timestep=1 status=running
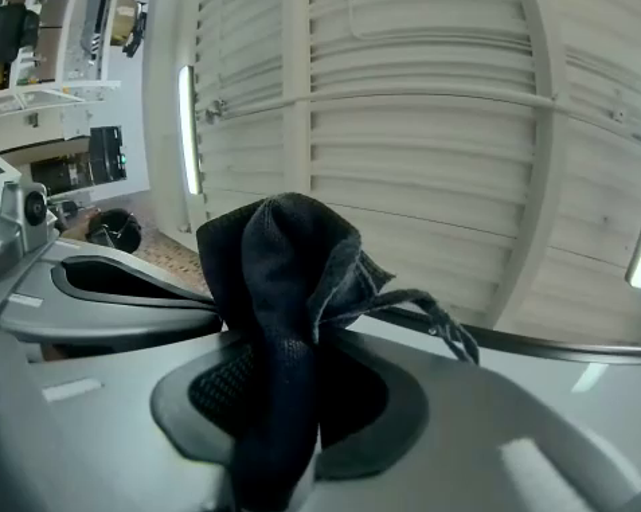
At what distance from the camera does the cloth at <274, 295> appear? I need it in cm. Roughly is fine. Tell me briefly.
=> About 9 centimetres.
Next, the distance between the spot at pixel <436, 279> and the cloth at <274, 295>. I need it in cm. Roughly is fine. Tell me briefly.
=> Close to 134 centimetres.
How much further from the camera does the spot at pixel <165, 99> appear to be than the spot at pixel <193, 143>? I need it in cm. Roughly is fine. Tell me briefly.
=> Roughly 21 centimetres farther from the camera.
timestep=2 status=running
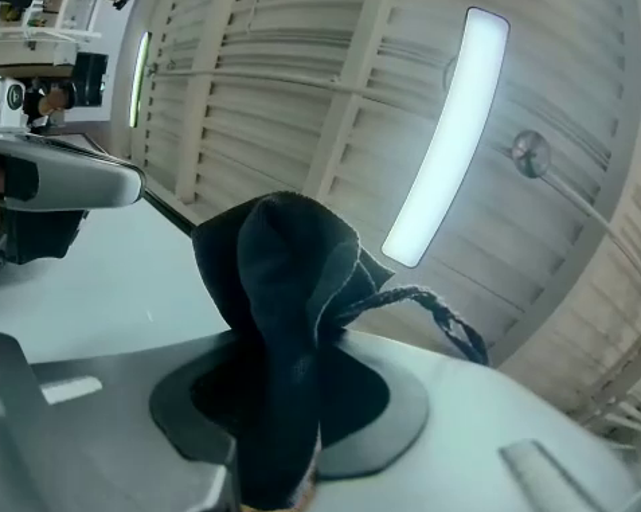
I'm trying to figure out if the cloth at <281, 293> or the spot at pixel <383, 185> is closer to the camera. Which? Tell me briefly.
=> The cloth at <281, 293> is closest.
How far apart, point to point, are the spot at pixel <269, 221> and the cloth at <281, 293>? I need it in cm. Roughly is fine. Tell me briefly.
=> Straight line: 3 centimetres.
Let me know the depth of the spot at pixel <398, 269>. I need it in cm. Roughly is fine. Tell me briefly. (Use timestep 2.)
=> It's roughly 121 centimetres from the lens.
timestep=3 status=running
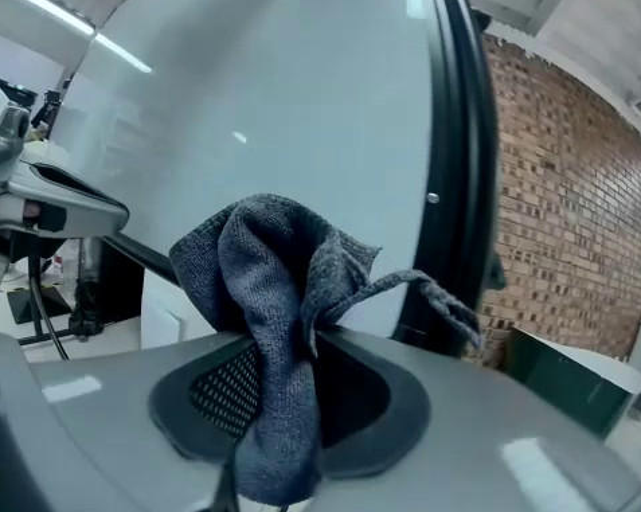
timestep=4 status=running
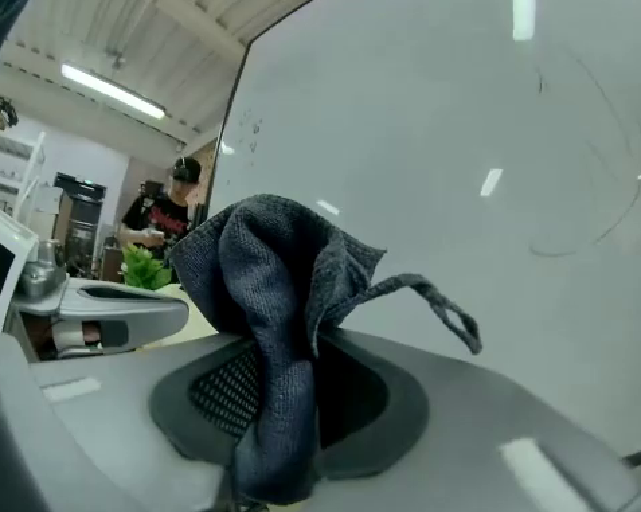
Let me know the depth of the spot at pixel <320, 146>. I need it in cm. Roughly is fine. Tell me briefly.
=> 23 centimetres, roughly.
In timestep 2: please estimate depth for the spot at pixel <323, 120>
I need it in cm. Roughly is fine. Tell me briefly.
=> Its depth is about 107 centimetres.
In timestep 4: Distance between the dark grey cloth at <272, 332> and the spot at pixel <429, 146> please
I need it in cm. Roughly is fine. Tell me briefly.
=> Approximately 20 centimetres.
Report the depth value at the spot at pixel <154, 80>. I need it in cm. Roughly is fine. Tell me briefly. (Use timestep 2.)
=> Somewhere near 149 centimetres.
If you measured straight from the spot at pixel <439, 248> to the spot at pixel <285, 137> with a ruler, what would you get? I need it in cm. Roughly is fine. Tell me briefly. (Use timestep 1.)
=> I get 113 centimetres.
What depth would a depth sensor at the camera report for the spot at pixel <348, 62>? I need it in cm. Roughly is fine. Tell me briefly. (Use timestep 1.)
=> The depth is 88 centimetres.
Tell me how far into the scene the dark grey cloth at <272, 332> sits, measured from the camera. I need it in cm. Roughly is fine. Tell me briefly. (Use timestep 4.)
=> Somewhere near 9 centimetres.
